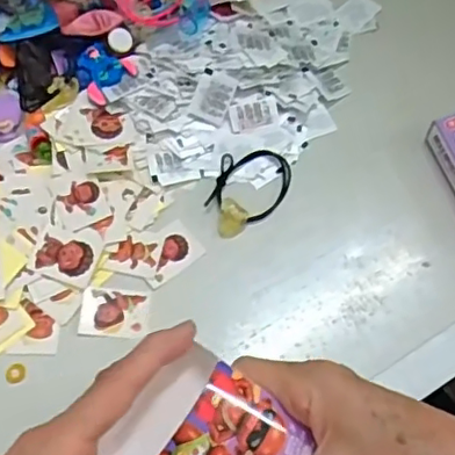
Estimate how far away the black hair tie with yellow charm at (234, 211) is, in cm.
42.2
